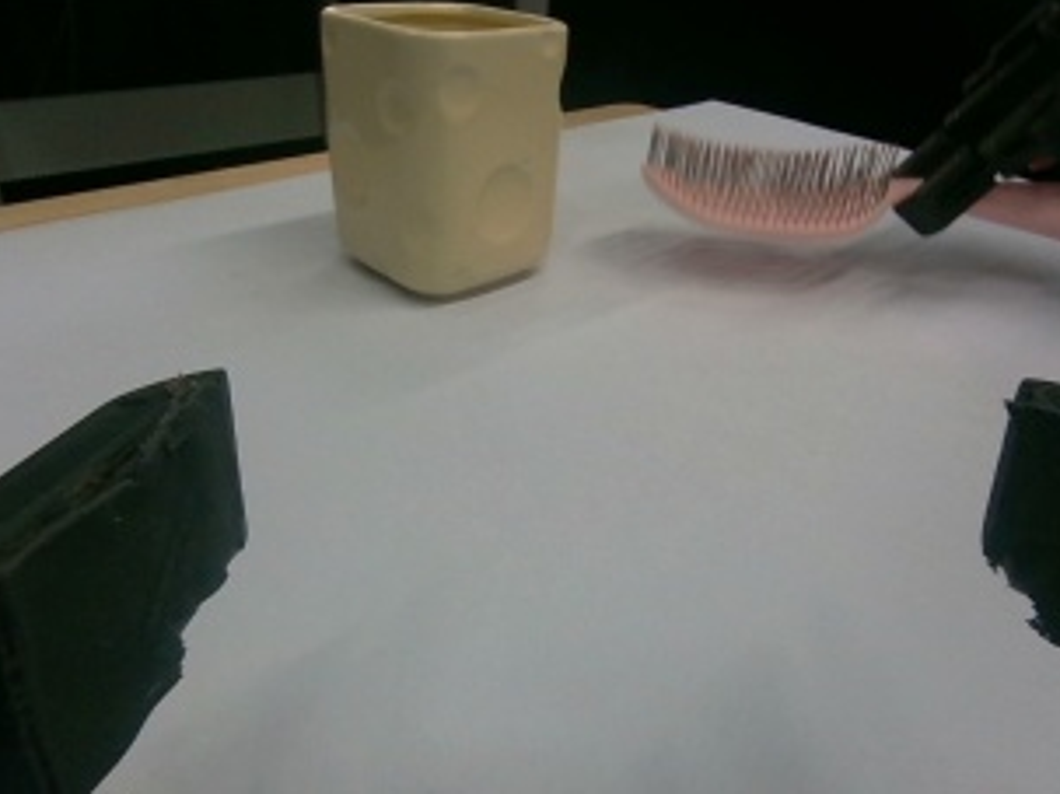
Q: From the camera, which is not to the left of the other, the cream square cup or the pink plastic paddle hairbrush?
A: the pink plastic paddle hairbrush
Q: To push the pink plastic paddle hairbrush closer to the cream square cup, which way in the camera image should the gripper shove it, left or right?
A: left
